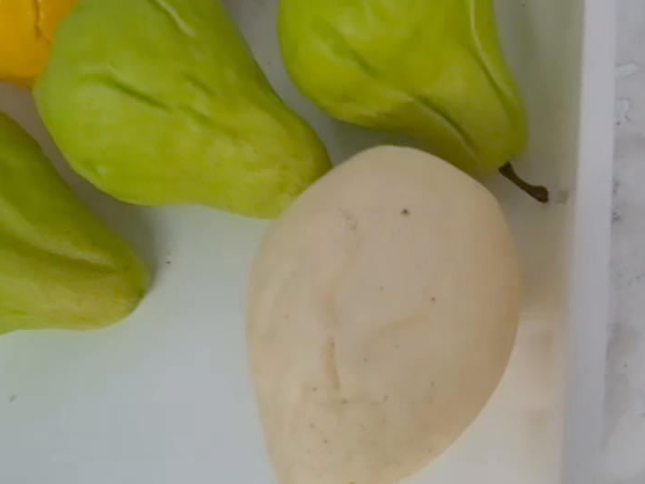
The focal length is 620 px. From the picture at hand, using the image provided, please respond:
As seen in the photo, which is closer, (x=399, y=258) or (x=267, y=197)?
(x=399, y=258)

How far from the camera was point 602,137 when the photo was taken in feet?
0.437

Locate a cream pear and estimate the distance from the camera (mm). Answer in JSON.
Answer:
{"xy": [382, 329], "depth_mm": 142}

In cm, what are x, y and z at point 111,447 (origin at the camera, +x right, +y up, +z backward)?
(-6.9, -6.7, -23.0)

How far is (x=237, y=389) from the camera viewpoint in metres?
0.217

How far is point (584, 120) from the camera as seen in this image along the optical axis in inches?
5.33

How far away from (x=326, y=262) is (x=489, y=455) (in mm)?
84

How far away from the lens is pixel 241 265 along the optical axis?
0.228 m

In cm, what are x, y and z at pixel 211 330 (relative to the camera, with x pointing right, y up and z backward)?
(-3.5, -2.9, -22.6)

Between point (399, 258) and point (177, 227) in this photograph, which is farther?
point (177, 227)

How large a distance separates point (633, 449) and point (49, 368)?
8.09 inches

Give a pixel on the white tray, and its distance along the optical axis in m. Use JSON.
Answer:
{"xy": [589, 14], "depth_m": 0.139}

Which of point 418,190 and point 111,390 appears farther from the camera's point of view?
point 111,390

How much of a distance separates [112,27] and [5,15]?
0.042 m

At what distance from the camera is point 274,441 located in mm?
151

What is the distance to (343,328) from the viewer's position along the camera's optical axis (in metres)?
0.144

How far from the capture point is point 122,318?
22.7 cm

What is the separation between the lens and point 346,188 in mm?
156
